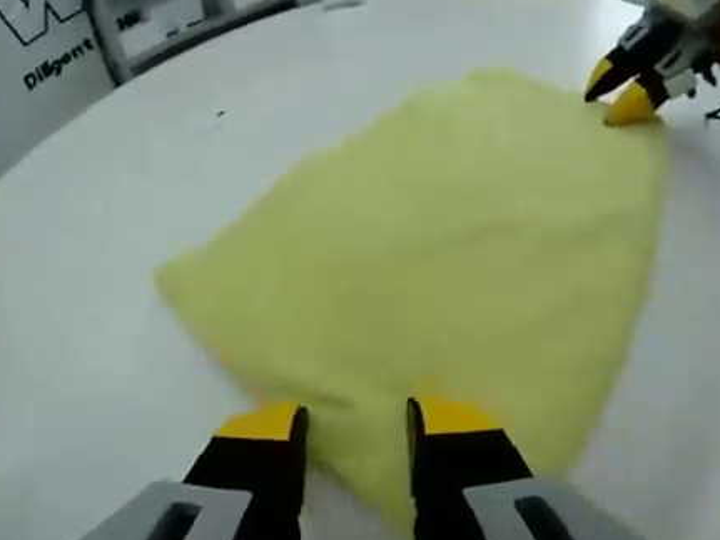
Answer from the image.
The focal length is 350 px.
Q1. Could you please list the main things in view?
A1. Yellow cloth, white surface, two robot grippers

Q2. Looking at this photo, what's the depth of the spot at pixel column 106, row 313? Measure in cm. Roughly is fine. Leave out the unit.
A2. 18

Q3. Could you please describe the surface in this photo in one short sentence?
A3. It is a smooth, plain white surface with a curved edge in this view.

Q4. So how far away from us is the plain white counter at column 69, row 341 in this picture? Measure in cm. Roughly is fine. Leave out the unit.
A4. 17

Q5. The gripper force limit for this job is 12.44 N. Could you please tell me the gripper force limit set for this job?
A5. 12.44 N

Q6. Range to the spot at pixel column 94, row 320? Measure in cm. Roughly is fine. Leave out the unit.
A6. 18

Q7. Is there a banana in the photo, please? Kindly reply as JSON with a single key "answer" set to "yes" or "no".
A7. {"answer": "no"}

